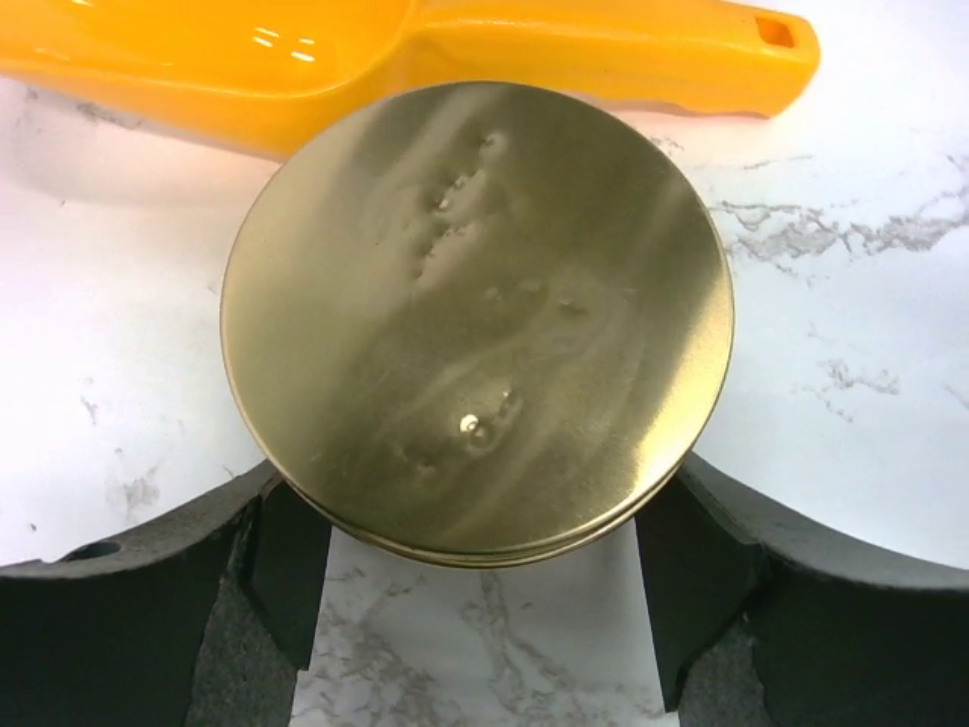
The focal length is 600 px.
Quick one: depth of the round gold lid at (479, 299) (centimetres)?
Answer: About 9.4 centimetres.
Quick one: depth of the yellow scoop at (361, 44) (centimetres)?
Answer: About 15.3 centimetres.
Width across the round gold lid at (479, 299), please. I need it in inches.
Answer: About 3.2 inches.
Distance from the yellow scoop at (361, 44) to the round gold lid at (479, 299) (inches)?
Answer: About 3.9 inches.
